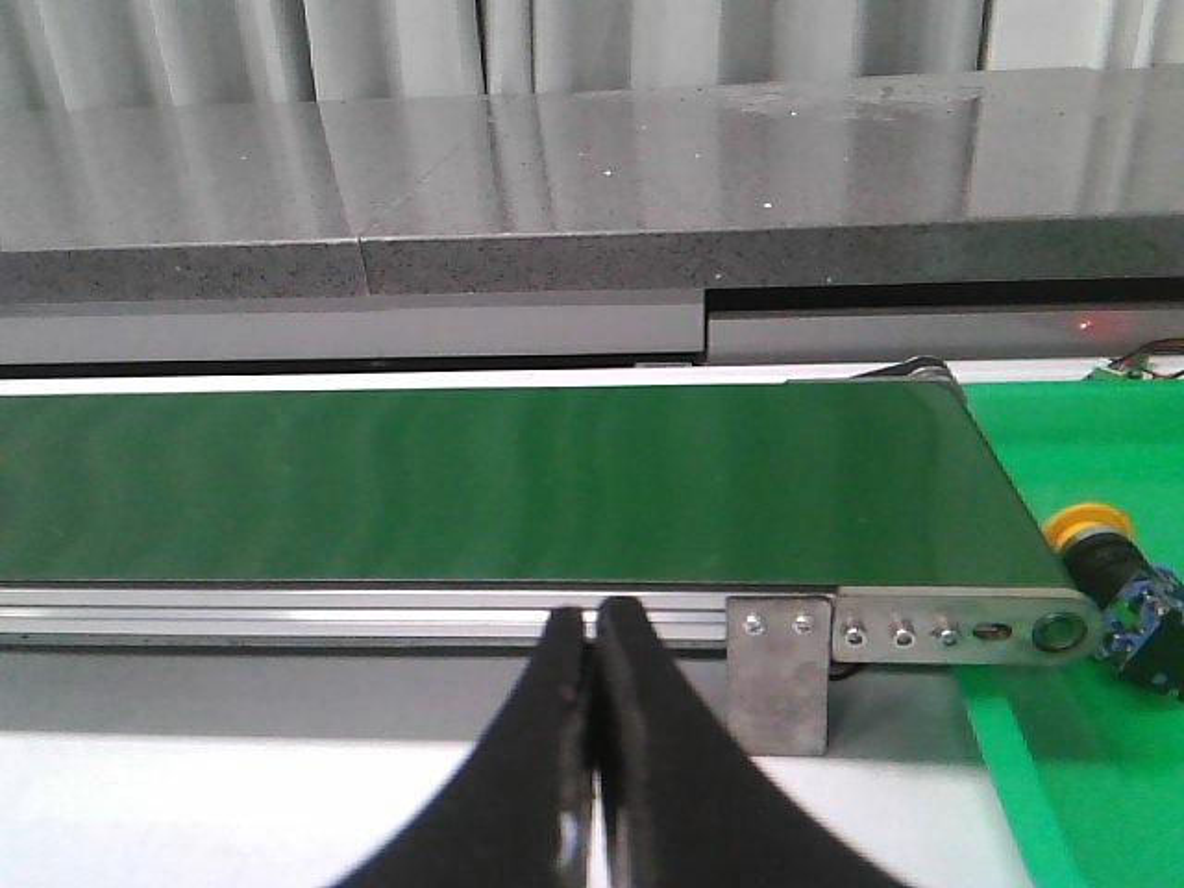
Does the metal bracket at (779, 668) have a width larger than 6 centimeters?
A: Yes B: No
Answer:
B: No
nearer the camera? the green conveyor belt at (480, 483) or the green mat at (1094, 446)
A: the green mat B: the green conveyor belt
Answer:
B: the green conveyor belt
